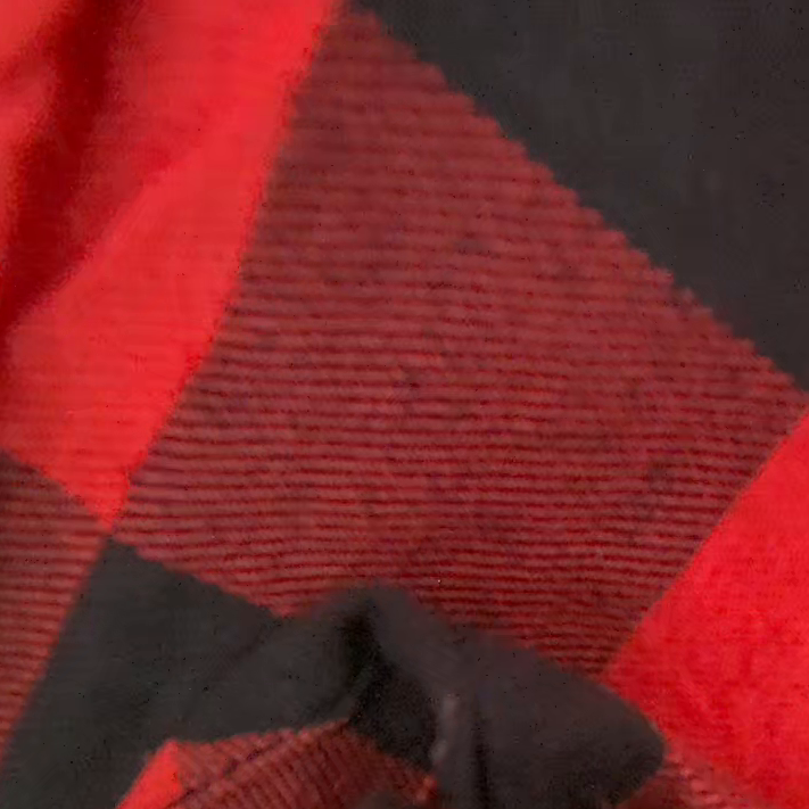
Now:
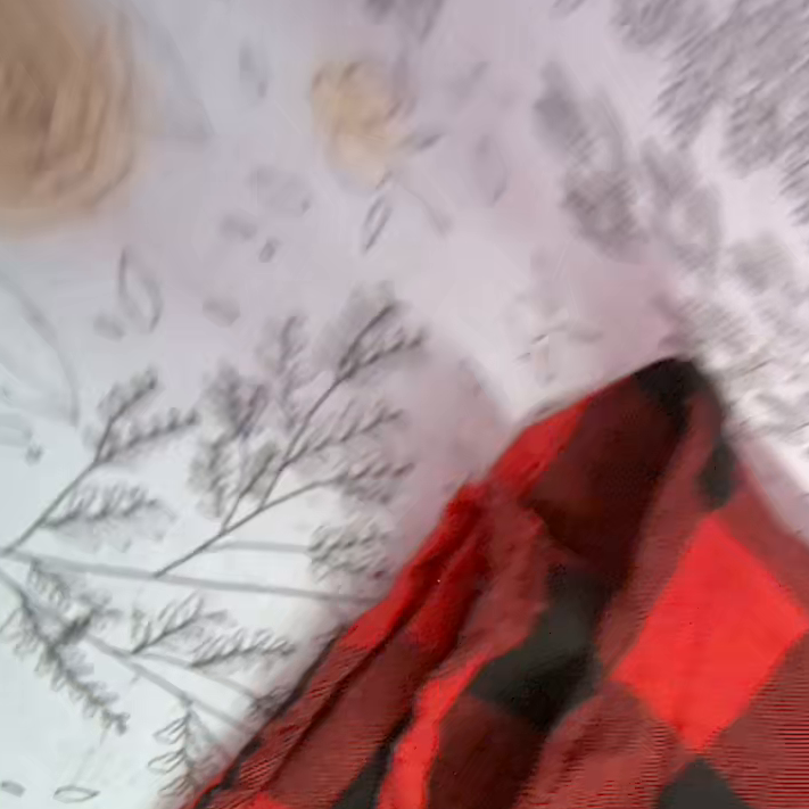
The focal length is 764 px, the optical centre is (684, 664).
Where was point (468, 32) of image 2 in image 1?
out of view
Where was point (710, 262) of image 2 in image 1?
out of view
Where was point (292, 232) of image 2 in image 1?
out of view
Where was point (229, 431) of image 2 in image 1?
out of view
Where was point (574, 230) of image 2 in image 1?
out of view
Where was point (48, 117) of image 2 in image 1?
out of view
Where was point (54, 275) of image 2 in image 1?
out of view
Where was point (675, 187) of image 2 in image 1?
out of view
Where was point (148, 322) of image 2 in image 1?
out of view
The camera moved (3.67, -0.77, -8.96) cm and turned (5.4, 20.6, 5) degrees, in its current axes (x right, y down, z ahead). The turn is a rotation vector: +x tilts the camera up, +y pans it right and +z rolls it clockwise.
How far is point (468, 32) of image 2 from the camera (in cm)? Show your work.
Match in image 1: out of view, so can't triangulate
Depth by eye ≈ 13.3 cm
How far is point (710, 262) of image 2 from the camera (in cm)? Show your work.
Match in image 1: out of view, so can't triangulate
Depth by eye ≈ 16.6 cm
